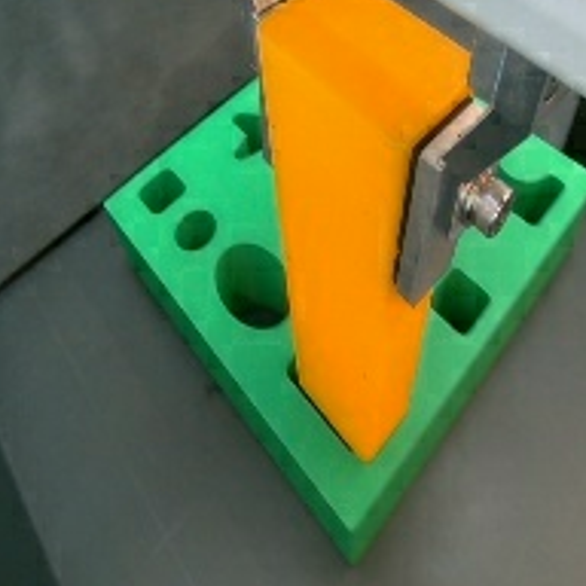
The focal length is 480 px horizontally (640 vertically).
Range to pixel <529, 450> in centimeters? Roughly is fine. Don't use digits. twenty-seven centimetres
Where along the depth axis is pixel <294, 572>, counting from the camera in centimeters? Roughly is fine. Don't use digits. twenty-five centimetres
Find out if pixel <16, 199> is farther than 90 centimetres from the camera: no
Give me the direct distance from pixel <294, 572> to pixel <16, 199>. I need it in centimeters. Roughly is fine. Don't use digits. twenty-nine centimetres
